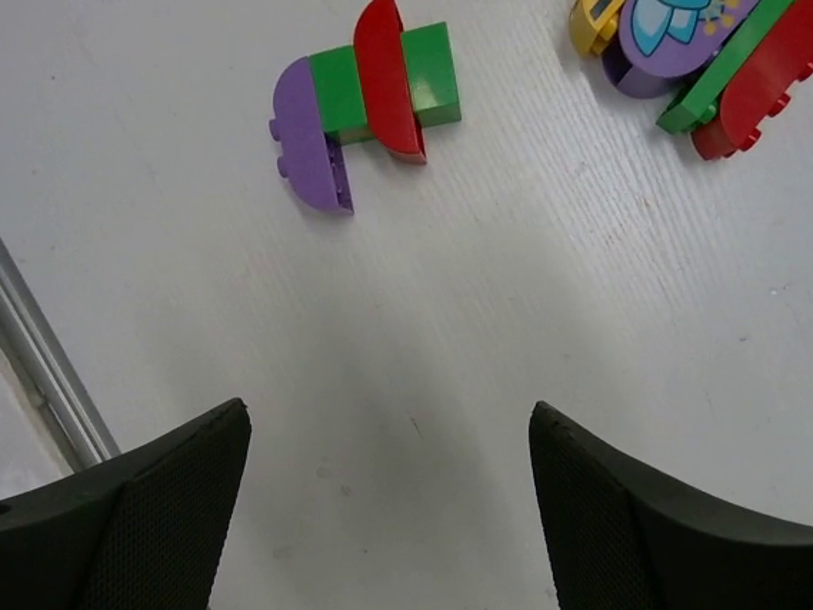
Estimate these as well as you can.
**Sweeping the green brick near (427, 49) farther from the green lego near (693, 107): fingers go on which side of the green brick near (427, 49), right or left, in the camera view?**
Right

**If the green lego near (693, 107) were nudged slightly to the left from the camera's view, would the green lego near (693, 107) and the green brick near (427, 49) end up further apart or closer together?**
Closer together

